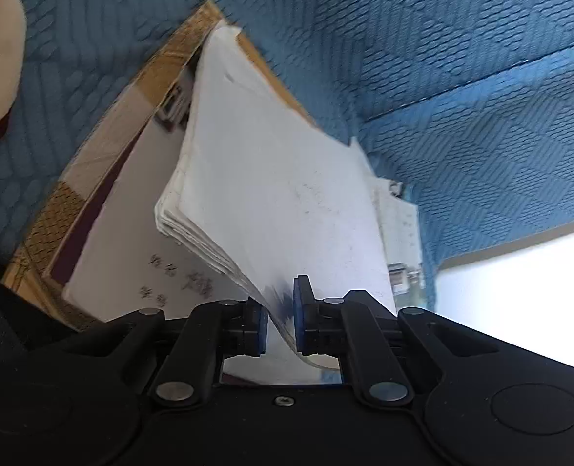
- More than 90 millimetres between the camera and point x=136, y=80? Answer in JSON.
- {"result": true}
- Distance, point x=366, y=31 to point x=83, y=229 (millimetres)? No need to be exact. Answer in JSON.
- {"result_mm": 379}
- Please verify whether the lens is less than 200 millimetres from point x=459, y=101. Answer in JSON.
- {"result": false}
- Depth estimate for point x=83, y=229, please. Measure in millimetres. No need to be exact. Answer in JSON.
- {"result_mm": 134}
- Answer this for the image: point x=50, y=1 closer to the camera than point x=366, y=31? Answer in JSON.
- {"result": true}
